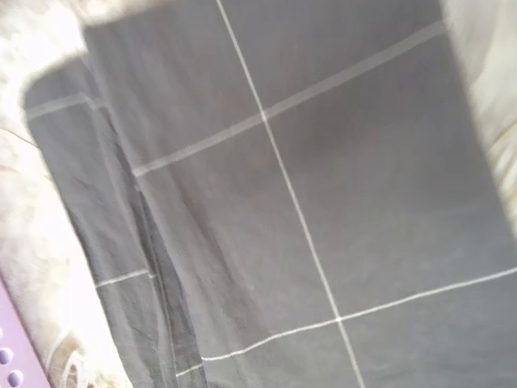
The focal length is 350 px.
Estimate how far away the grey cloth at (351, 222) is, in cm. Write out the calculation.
Actual size ≈ 22.0 cm
Opposite edges: (102, 300), (491, 179)
Apparent size = √((491 - 102)² + (300 - 179)²) = 407 px
Distance = focal length · actual size / apparent size = 350 · 22.0 / 407 = 18.9 cm
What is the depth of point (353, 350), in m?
0.185
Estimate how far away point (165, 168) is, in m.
0.193
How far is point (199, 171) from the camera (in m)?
0.188
